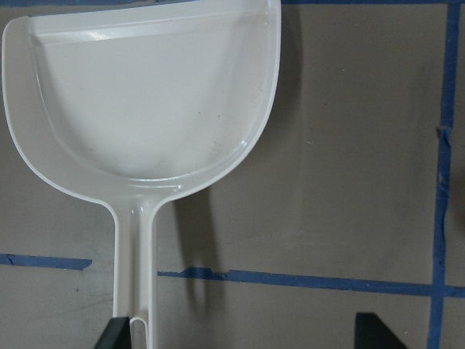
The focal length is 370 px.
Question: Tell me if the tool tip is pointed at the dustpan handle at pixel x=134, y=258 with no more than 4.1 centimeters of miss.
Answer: no

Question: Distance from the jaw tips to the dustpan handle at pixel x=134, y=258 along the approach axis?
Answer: ~4.0 inches

